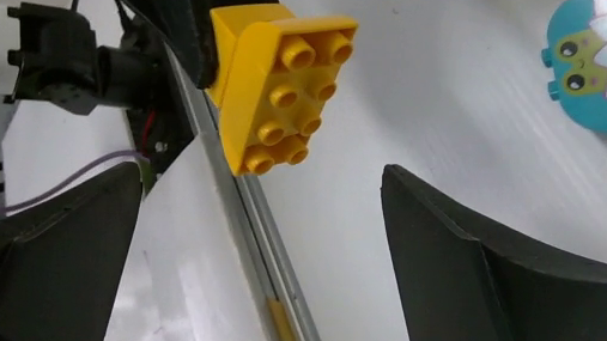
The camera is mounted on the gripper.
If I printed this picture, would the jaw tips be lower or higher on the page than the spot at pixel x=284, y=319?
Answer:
higher
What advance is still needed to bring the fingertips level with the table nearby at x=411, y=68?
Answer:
12.9 cm
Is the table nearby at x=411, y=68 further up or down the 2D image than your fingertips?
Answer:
up
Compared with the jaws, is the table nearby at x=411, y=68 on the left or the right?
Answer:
right
